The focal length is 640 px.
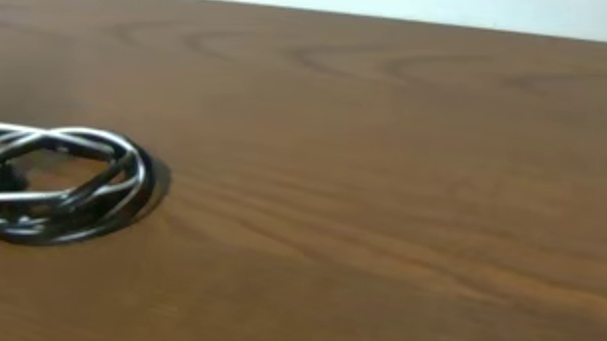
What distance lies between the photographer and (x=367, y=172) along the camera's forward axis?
1.343ft

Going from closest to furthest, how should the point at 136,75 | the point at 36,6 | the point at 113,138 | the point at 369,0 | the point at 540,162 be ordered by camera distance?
the point at 540,162, the point at 113,138, the point at 136,75, the point at 369,0, the point at 36,6

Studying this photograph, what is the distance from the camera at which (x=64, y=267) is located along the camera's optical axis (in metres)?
0.37

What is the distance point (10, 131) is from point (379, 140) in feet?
0.77

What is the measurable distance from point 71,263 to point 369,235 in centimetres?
16.1

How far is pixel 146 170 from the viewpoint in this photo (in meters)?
0.41

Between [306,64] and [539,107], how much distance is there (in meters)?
0.20

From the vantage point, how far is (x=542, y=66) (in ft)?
1.66

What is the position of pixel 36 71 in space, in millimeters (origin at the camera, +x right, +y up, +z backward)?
(-222, 83, -599)

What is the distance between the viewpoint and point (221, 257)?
0.36 meters

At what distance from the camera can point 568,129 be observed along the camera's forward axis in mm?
423

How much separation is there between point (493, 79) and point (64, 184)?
1.034ft

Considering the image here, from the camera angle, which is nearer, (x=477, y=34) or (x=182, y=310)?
(x=182, y=310)

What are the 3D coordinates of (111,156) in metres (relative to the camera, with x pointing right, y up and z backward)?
(-0.117, 0.008, -0.428)

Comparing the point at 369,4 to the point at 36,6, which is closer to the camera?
the point at 369,4

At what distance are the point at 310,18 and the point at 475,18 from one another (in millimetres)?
163

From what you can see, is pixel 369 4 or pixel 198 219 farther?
pixel 369 4

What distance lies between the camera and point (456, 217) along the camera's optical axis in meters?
0.36

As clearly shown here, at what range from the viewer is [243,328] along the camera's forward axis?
31.3 centimetres

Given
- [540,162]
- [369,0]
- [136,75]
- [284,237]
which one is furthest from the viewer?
[369,0]

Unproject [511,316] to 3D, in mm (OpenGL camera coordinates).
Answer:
(99, -70, -292)

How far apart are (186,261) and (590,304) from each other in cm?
21.3

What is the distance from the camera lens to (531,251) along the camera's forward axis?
32.6 cm
